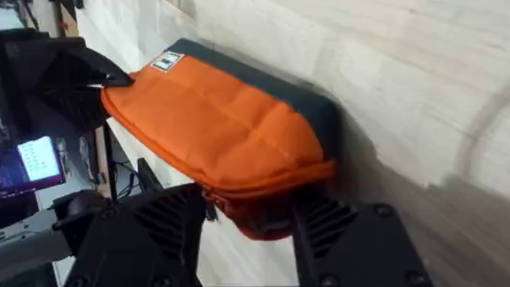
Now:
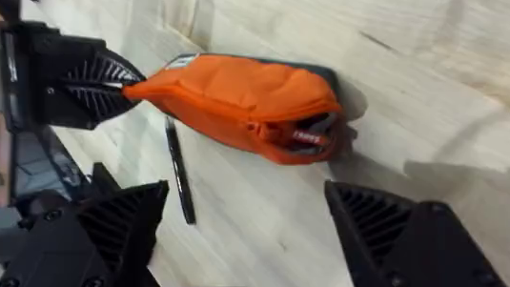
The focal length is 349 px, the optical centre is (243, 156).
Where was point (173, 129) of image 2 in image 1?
hidden
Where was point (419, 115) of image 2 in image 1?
[445, 53]
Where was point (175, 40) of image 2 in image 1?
[173, 20]
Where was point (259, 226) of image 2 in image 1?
hidden
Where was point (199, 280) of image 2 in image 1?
[230, 285]
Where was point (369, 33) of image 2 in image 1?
out of view
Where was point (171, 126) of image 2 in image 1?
hidden
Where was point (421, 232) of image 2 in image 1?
on the gripper
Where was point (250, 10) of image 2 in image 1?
out of view
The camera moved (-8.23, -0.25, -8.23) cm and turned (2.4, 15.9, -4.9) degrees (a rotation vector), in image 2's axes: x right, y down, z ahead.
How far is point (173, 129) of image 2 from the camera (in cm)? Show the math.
In image 1: hidden, so can't triangulate
Estimated depth ~ 45.7 cm
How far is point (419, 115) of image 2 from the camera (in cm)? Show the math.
In image 1: (445, 53)
Lens distortion: small
Corrected for the turn = (445, 53) rotated by (-2.4, -15.9, 4.9) degrees = (336, 91)
Parallax in x = 336 - 419 = -83 px
Pixels from centre = 336 - 243 = 93 px
Depth = (focal length * move right - pixels from centre * move ahead) / parallax = (349 * (-8.23) - 93 * (-8.23)) / (-83) = (-2872.27 - (-765.39)) / (-83) = -2106.88 / (-83) = 25.4 cm
